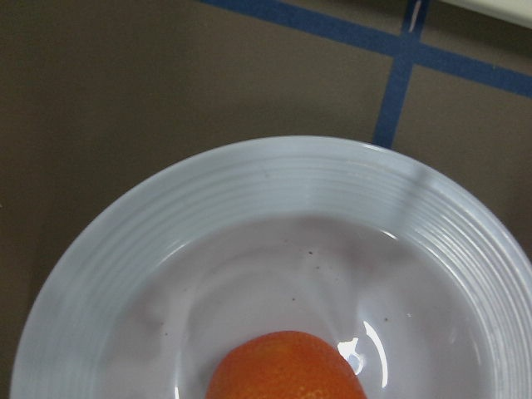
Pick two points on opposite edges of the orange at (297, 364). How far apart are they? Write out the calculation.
Physical span ≈ 5.2 cm
Endpoints: (219, 364), (348, 364)
Apparent span = 348 − 219 = 129 px
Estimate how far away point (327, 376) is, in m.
0.138
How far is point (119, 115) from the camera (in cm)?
17.1
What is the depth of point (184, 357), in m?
0.169
